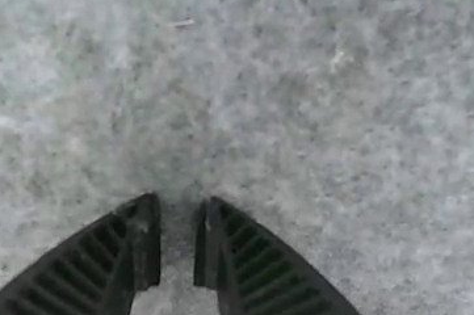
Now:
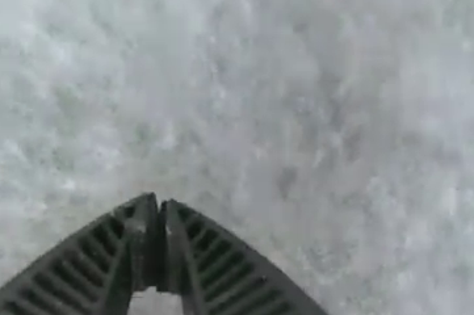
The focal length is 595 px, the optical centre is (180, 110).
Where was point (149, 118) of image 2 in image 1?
[98, 28]
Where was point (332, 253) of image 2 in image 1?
[356, 179]
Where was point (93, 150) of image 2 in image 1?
[31, 76]
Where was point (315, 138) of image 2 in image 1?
[336, 32]
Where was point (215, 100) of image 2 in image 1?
out of view
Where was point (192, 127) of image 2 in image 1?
[159, 35]
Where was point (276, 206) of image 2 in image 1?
[279, 127]
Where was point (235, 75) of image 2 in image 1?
out of view
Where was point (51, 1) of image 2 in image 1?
out of view
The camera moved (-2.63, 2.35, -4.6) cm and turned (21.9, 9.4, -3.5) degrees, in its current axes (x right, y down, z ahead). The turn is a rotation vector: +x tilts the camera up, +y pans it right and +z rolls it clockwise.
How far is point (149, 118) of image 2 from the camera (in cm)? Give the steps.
Same point in image 1: (98, 28)
Lens distortion: small
Without the rotation = (98, 28) rotated by (-21.9, -9.4, 3.5) degrees = (-10, 252)
Parallax in x = -10 − 149 = -159 px
Pixels from centre = -10 − 180 = -190 px
Depth = (focal length × move right − pixels from centre × move ahead) ÷ parallax = (595 × (-2.63) − (-190) × (-4.6)) ÷ (-159) = (-1564.85 − 874) ÷ (-159) = -2438.85 ÷ (-159) = 15.3 cm
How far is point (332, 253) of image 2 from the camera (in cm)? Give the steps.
Same point in image 1: (356, 179)
Lens distortion: small
Without the rotation = (356, 179) rotated by (-21.9, -9.4, 3.5) degrees = (256, 435)
Parallax in y = 435 − 253 = 182 px
Pixels from centre = 435 − 110 = 325 px
Depth = (focal length × move down − pixels from centre × move ahead) ÷ parallax = (595 × 2.35 − 325 × (-4.6)) ÷ 182 = (1398.25 − (-1495)) ÷ 182 = 2893.25 ÷ 182 = 15.9 cm
